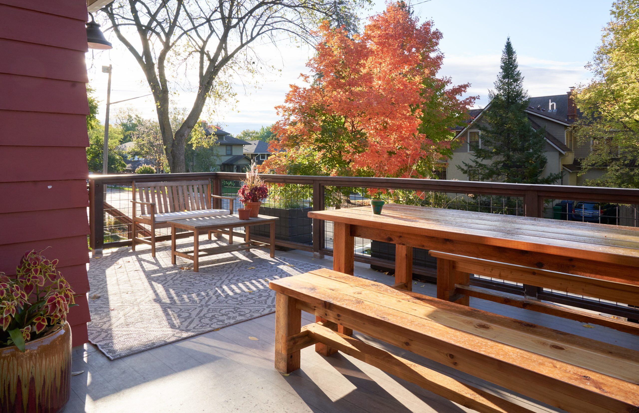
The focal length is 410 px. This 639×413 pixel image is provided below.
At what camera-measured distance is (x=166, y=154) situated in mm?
11023

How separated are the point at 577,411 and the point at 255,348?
178 cm

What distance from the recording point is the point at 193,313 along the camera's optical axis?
3164mm

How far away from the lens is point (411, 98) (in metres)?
8.60

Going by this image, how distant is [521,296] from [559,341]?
61.1 inches

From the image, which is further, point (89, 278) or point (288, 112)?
point (288, 112)

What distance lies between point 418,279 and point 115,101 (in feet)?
64.2

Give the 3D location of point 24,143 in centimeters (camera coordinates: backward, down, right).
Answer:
(-225, -34, -161)

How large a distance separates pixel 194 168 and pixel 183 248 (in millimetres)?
26397

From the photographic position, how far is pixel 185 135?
11.0 meters

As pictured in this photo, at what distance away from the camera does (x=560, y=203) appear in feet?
17.1

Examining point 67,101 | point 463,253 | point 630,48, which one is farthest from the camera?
point 630,48

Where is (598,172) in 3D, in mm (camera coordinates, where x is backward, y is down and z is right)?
(-21422, -1775, 14503)

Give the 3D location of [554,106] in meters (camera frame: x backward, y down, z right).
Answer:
(-28.09, -6.81, 15.96)

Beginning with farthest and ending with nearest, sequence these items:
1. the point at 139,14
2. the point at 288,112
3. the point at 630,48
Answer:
the point at 630,48 → the point at 139,14 → the point at 288,112

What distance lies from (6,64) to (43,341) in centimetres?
145

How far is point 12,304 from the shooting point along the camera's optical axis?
1.65 metres

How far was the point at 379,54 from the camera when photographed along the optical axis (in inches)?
369

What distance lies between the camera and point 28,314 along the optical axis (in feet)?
6.07

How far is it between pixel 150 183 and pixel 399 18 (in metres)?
8.12

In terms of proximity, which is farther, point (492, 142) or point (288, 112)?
point (492, 142)

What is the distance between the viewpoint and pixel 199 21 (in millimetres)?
11117
